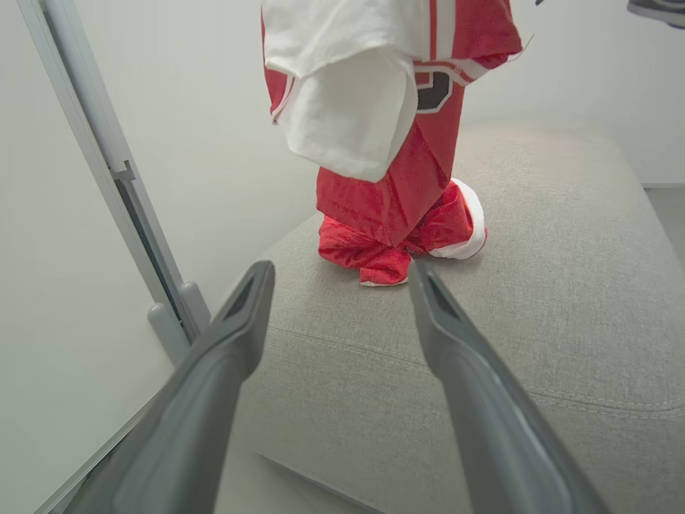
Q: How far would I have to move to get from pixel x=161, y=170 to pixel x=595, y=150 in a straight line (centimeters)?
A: 84
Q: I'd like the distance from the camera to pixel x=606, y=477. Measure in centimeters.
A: 24
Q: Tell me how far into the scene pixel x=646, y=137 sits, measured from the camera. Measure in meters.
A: 0.94
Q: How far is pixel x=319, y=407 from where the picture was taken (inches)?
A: 14
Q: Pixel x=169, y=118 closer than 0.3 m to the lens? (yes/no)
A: No
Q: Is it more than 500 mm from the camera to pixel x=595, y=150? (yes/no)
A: Yes
